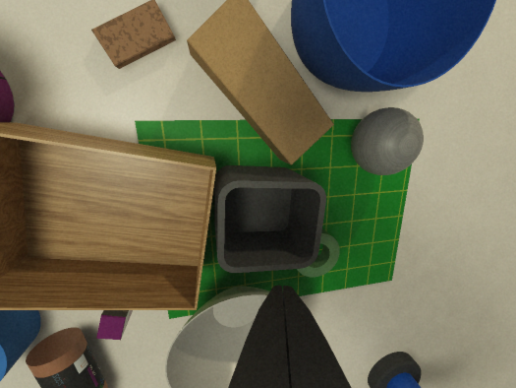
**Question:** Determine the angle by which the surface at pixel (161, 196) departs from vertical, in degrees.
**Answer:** roughly 90 deg

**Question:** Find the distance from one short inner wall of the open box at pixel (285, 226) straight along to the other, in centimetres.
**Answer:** roughly 8 centimetres

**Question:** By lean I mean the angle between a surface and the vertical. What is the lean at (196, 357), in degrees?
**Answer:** roughly 31 deg

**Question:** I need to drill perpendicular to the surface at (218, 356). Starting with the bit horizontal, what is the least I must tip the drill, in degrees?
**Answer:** roughly 33 deg

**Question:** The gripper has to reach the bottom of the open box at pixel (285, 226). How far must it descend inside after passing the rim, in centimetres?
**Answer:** roughly 7 centimetres

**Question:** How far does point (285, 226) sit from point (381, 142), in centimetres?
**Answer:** roughly 13 centimetres

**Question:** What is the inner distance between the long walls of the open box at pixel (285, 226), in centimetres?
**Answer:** roughly 7 centimetres

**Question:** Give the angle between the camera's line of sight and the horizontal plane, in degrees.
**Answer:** roughly 72 deg

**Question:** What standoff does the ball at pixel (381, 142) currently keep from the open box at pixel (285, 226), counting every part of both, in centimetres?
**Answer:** roughly 6 centimetres

